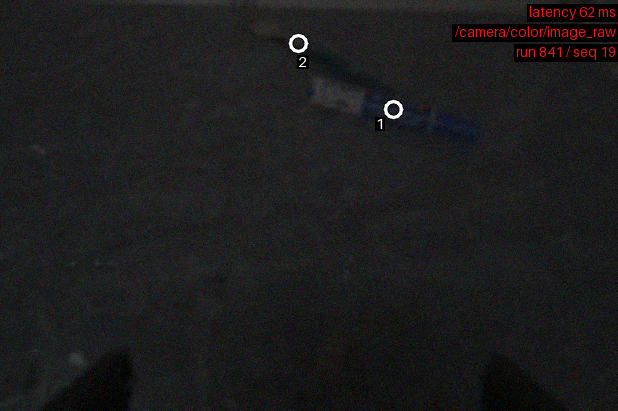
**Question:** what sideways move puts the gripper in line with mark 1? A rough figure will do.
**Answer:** Right by 7 centimeters

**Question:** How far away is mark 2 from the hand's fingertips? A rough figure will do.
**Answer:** 29 centimeters

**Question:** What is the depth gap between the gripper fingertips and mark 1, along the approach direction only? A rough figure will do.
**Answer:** 19 centimeters

